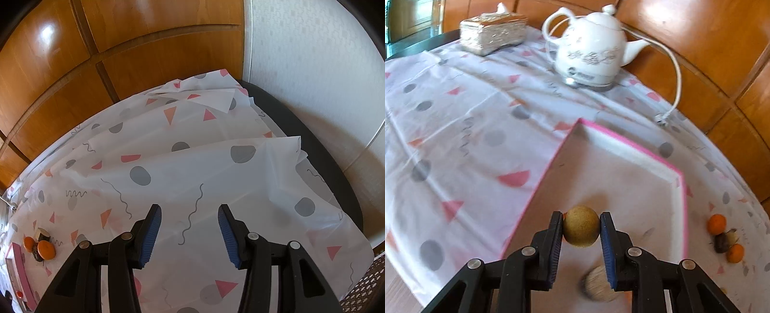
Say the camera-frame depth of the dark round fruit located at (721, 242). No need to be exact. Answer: Around 22 centimeters
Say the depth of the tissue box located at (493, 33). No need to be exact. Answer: Around 34 centimeters
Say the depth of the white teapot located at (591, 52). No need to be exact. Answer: Around 31 centimeters
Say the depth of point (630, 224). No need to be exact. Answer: Around 20 centimeters
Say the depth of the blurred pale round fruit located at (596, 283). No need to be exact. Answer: Around 13 centimeters
